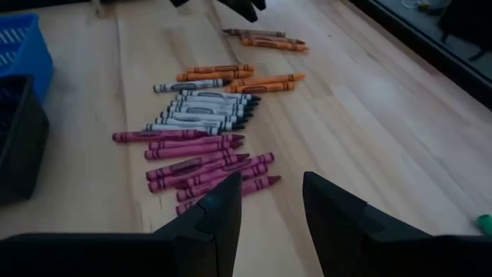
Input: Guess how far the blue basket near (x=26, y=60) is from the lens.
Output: roughly 24.3 cm
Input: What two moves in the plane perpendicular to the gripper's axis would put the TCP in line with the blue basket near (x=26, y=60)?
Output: left 22.9 cm / up 4.3 cm
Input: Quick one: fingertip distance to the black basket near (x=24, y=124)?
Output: roughly 21.2 cm
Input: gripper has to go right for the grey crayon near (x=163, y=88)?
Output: no
